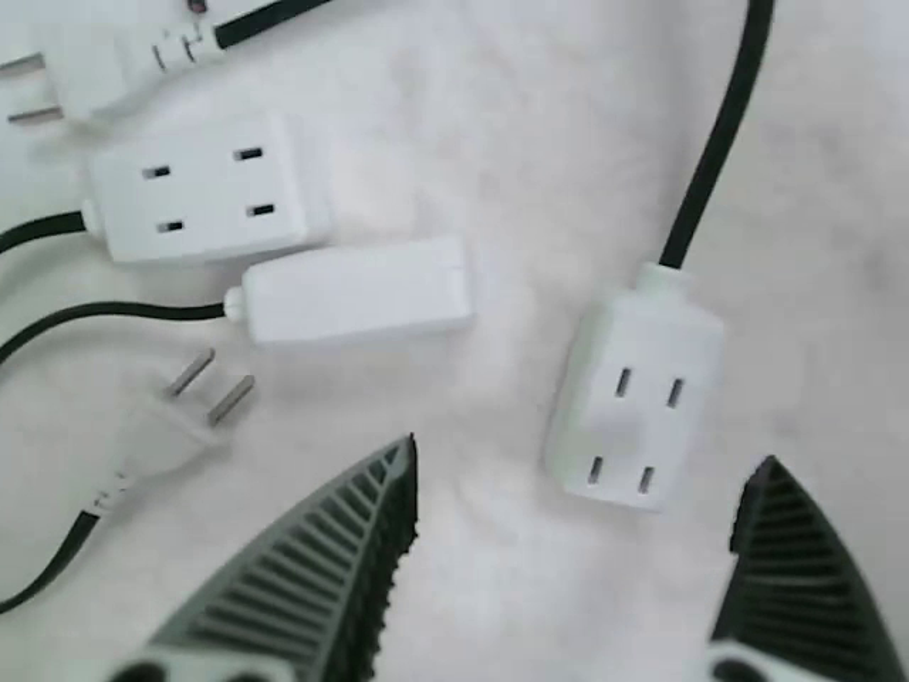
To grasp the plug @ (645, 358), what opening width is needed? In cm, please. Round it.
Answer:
3 cm, roughly.
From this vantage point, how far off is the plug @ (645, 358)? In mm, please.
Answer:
Close to 145 mm.
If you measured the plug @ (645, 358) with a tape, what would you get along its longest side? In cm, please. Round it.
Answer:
My estimate is 6 cm.
